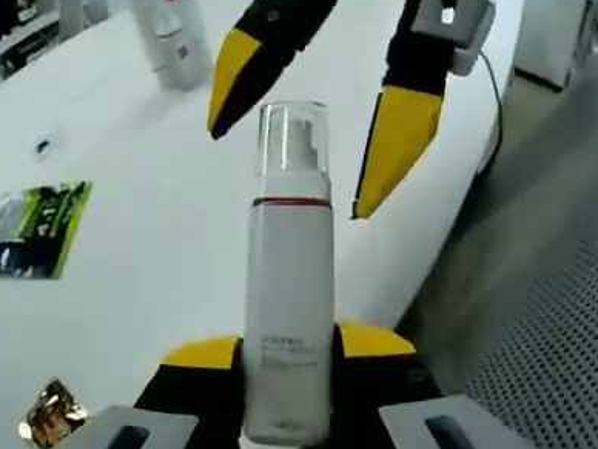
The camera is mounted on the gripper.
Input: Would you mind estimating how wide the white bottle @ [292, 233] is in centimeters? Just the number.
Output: 2.6
